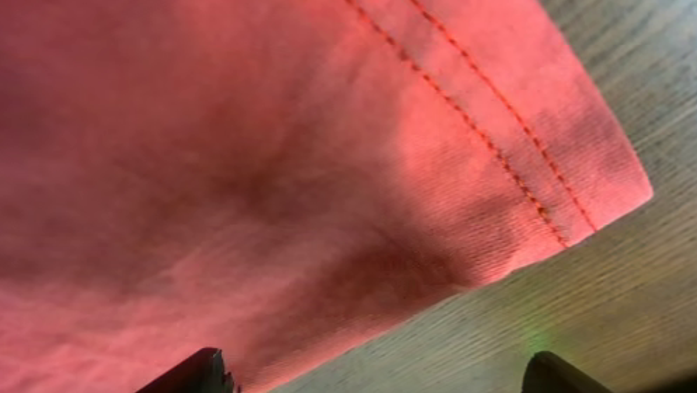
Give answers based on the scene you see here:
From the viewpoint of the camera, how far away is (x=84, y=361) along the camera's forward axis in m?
0.14

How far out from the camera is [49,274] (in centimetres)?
11.3

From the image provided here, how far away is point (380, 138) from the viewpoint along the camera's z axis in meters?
0.08

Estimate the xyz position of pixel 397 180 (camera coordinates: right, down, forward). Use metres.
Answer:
(0.010, -0.003, 0.088)

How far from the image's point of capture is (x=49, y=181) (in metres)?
0.09

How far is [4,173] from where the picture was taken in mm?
91

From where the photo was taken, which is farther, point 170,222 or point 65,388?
point 65,388

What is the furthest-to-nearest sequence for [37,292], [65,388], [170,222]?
[65,388]
[37,292]
[170,222]

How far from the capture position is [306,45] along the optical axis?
0.07 m

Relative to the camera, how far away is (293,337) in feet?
0.43

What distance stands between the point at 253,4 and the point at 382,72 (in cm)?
2.2

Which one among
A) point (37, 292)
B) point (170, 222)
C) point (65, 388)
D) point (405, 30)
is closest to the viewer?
point (405, 30)

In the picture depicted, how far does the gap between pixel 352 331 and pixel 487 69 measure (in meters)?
0.08

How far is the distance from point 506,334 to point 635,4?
0.310 feet

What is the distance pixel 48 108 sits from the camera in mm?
80

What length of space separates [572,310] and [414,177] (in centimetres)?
6.8

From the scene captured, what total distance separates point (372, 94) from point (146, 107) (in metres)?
0.04

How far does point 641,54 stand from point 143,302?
12.2 cm

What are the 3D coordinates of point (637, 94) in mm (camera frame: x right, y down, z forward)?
(49, -17, 75)

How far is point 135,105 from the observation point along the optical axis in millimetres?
80

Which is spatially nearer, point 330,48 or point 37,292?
point 330,48

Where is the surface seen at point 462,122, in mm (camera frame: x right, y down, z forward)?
(20, -13, 79)

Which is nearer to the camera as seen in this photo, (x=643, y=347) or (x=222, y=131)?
(x=222, y=131)
